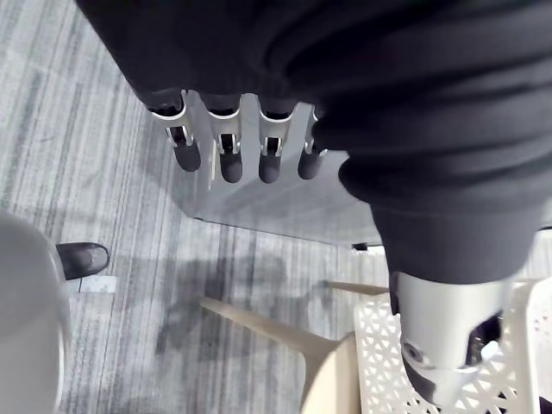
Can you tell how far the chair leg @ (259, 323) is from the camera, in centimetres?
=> Estimated at 43.3 centimetres.
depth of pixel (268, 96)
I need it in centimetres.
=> That's 8.8 centimetres.
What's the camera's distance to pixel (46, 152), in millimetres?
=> 513 millimetres from the camera.
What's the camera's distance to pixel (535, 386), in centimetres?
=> 15.2 centimetres from the camera.
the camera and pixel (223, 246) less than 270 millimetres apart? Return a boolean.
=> False
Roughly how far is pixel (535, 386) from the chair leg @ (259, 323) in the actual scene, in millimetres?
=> I'd say 348 millimetres.
